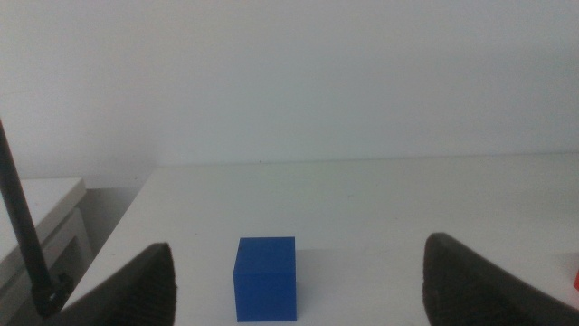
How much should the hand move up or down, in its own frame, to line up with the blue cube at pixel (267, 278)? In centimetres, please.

down by 12.7 cm

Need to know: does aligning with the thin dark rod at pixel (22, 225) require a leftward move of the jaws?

yes

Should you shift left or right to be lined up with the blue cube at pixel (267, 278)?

left

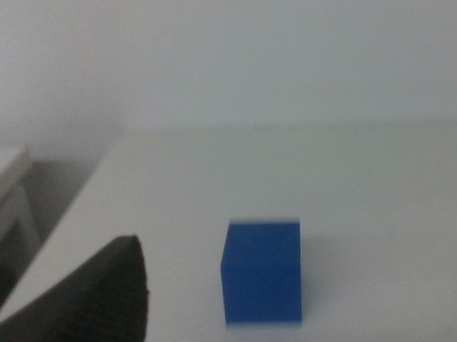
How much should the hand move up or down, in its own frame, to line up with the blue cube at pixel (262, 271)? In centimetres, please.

down by 12.1 cm

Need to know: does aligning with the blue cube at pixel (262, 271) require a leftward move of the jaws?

yes

